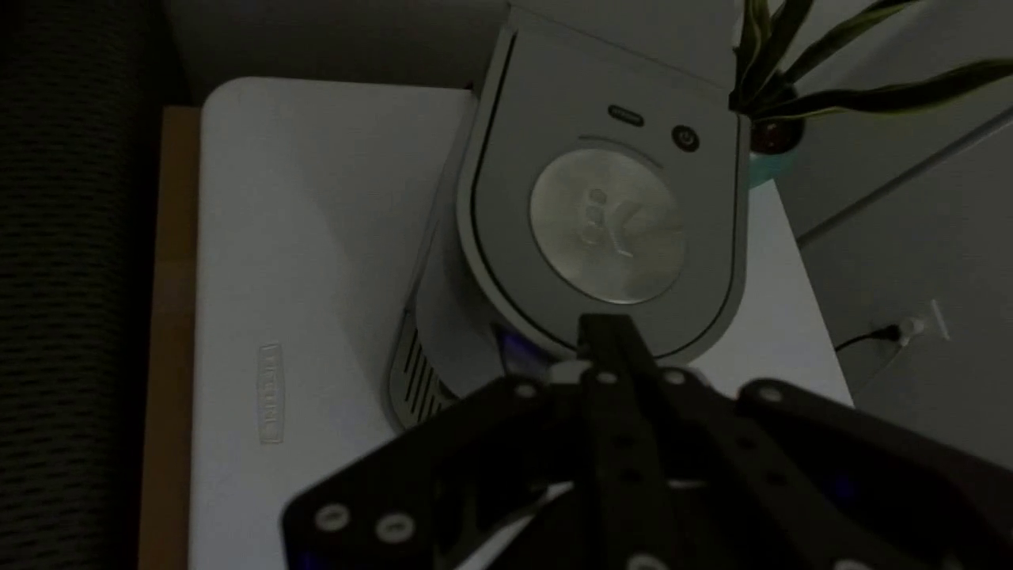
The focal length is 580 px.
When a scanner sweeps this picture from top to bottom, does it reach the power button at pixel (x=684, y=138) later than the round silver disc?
no

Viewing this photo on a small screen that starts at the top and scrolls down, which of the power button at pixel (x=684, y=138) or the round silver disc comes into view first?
the power button

